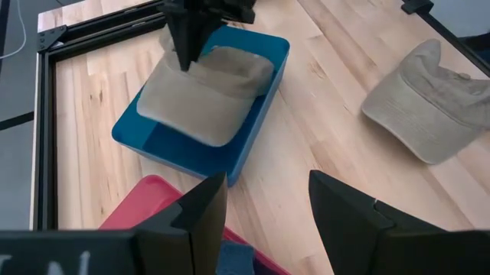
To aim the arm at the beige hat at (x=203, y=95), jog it 2.6 in to the left and 0.1 in up.
